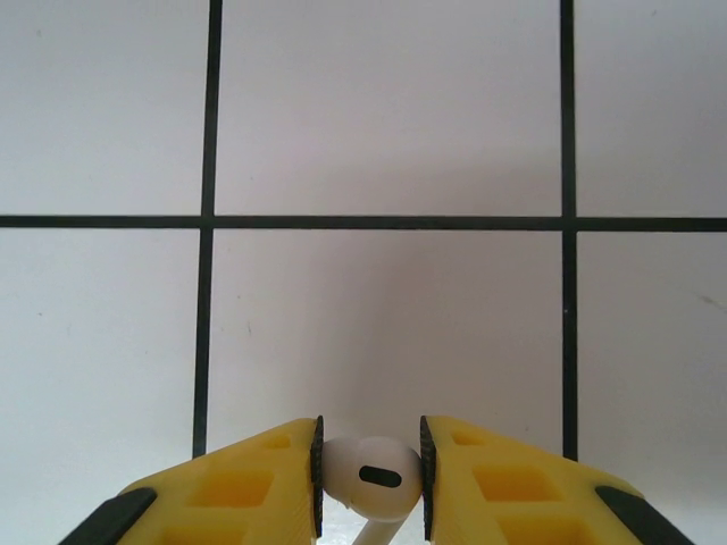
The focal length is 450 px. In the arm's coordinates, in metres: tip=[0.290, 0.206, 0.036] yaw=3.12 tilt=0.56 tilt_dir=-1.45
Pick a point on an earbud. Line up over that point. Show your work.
Earbud: pixel (372, 474)
Where the gripper would land: (374, 439)
Error right in the picture ≈ 0.000 m
Error up in the picture ≈ -0.006 m
Picture right, in the arm's axes = (cos(yaw), sin(yaw)) = (cos(3.12), sin(3.12)) = (-1.000, 0.022)
Picture up, in the arm's axes = (-sin(yaw), cos(yaw)) = (-0.022, -1.000)
Move = error right × picture right + error up × picture up = 0.000 × (-1.000, 0.022) + (-0.006) × (-0.022, -1.000) = (0.000, 0.006) m
Goal = tip + move = (0.290, 0.206) + (0.000, 0.006) = (0.290, 0.212) m
Distance to move = √(0.000² + 0.006²) = 0.006 m
Lined up to begin with (within 0.02 m)? 0.006 < 0.02, so yes
